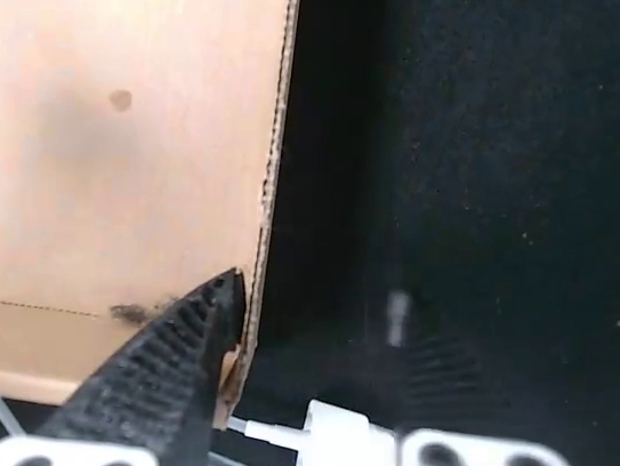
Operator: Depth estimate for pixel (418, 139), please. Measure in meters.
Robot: Roughly 0.162 meters.
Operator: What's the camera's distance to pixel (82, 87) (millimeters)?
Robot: About 165 millimeters from the camera.
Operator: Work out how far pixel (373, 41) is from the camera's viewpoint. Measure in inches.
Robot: Around 6.4 inches.
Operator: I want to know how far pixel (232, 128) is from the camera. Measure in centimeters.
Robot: 16.5 centimeters.
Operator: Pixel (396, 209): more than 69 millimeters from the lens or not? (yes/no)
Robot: Yes.
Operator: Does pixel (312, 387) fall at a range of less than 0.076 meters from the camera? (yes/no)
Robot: No.
